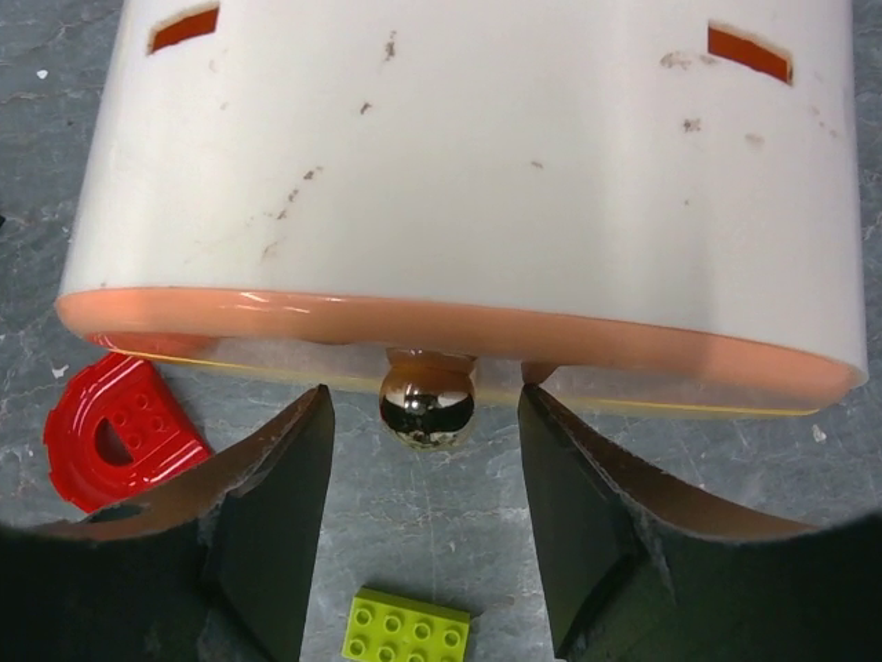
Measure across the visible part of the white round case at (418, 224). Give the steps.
Actual size ≈ 17.5 cm
Opposite edges: (75, 224), (859, 224)
Size in pixels = 859 - 75 = 784 px
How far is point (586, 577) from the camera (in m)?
0.086
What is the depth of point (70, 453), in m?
0.344
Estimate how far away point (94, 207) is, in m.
0.130
